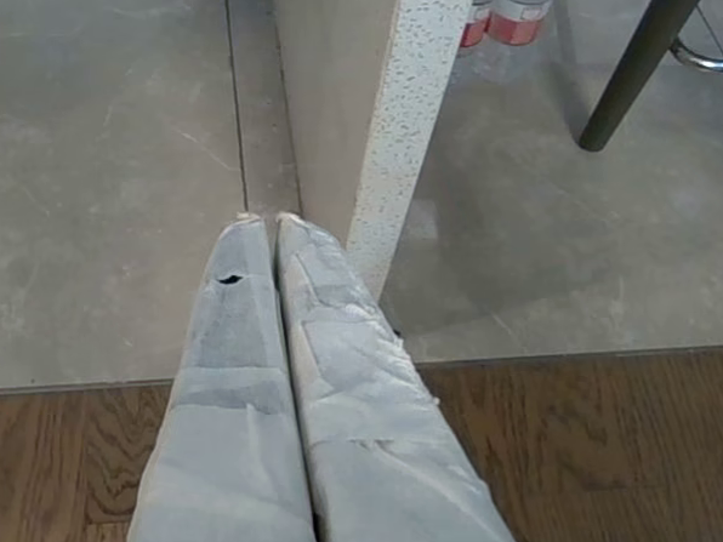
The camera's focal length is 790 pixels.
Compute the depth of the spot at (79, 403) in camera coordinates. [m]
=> 0.726 m
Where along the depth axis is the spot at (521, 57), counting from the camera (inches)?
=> 39.3 in
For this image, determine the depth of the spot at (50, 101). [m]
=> 0.921 m
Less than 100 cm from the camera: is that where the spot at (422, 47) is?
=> yes
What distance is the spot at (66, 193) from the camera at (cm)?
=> 85.3 cm
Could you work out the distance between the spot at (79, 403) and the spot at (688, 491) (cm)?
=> 56.8 cm
